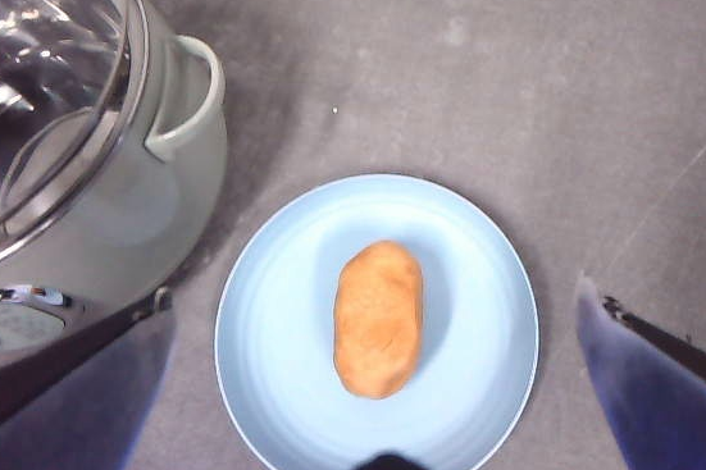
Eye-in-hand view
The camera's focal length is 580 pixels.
Input: If the lid tows the potato behind it, which way is the pair heading in the image, right or left?
Output: left
Input: If tape were laid horizontally from the left edge of the picture, which would it reach only using more tape, the potato or the lid?
Output: the potato
